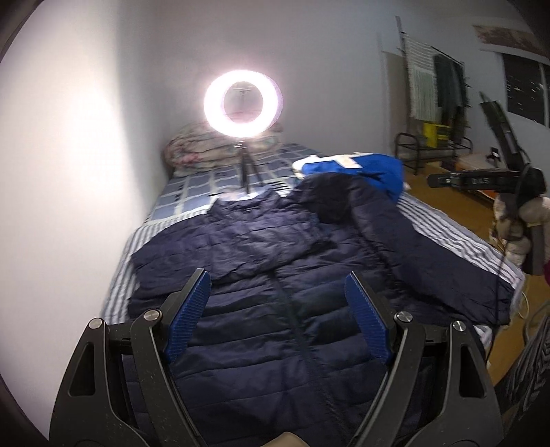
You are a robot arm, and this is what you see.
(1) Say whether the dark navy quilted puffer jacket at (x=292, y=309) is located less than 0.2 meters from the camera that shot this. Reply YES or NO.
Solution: NO
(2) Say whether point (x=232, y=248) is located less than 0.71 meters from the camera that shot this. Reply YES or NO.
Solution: YES
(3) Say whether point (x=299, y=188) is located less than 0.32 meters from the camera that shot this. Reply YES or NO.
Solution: NO
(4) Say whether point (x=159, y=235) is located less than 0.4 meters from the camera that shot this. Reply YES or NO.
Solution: NO
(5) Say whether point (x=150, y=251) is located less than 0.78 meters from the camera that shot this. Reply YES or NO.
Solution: YES
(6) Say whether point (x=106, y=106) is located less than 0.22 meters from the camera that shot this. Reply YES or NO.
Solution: NO
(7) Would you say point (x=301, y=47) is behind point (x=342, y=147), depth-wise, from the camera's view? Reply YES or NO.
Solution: NO
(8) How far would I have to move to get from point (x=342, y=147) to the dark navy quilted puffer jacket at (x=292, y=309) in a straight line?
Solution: That's roughly 1.933 meters.
